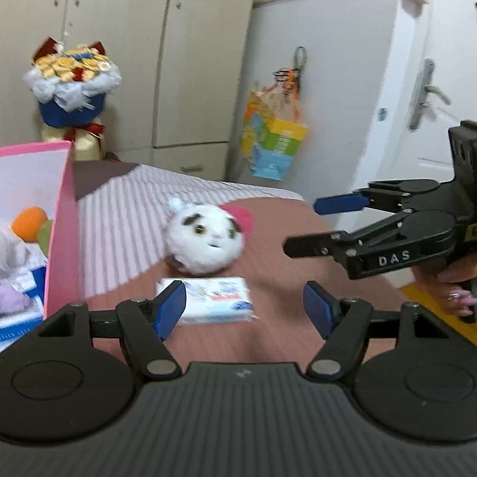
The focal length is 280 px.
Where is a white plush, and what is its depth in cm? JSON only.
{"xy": [204, 237], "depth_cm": 25.3}
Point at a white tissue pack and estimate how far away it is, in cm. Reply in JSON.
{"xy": [214, 300], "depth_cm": 23.9}
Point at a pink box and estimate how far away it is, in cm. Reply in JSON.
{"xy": [33, 184], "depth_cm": 26.7}
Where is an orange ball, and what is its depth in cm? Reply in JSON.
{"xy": [31, 218], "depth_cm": 25.5}
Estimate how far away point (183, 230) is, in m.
0.255
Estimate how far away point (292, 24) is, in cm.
77.0
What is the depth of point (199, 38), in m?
0.855
